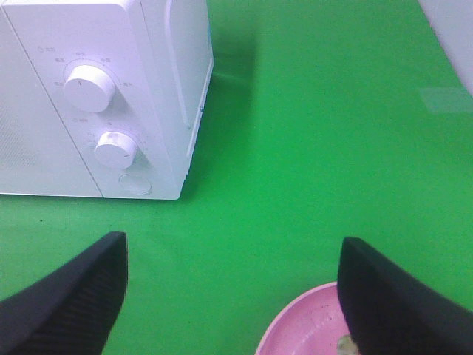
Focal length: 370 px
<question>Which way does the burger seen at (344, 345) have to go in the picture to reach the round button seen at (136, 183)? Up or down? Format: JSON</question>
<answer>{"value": "up"}</answer>
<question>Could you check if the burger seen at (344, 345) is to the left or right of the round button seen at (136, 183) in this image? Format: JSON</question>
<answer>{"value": "right"}</answer>
